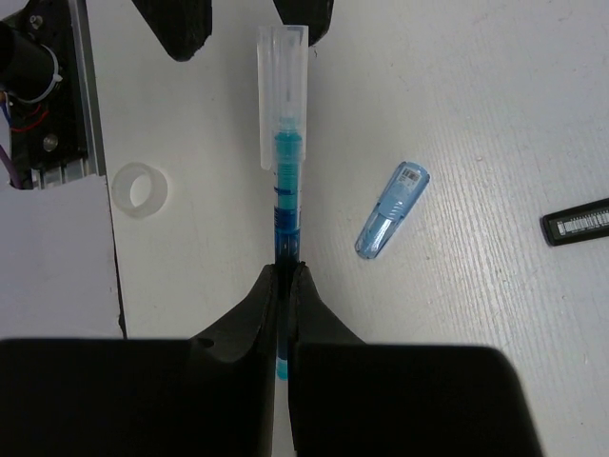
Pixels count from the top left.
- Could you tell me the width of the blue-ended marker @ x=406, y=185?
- 2.4cm
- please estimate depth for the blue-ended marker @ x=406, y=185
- 29.7cm
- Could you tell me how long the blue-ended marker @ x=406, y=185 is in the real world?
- 8.5cm
